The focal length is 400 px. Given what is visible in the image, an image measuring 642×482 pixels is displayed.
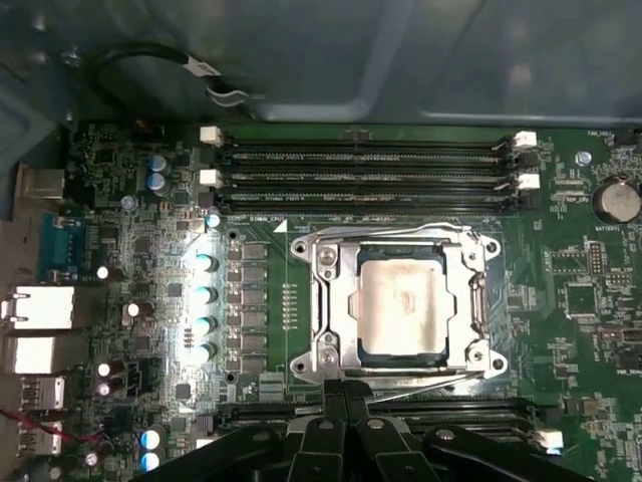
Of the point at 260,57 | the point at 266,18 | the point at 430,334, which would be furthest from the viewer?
the point at 430,334

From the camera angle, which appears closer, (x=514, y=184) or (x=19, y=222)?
(x=19, y=222)

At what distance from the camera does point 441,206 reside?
7.70 inches

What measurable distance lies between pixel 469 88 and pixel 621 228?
4.37 inches

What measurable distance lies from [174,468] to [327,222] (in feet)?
0.418

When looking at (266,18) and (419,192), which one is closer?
(266,18)

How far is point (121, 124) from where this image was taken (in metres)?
0.195

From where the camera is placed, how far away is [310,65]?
0.158m

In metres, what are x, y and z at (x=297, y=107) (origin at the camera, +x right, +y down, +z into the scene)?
(-0.010, -0.066, 0.192)

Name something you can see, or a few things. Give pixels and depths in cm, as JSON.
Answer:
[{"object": "cpu cover", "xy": [346, 302], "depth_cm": 18.3}, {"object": "green motherboard", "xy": [562, 302], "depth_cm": 19.5}, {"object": "socket", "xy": [391, 234], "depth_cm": 19.3}]

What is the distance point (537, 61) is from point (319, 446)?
0.511ft

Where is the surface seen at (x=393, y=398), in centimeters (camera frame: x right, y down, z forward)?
(3.5, 7.1, 18.4)

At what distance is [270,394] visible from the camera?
183 mm

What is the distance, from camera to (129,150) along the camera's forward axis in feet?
0.634

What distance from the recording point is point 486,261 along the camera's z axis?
0.638 ft

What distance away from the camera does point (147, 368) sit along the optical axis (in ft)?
0.594

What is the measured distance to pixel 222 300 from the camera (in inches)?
7.34

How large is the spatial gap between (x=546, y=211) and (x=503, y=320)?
6.0cm
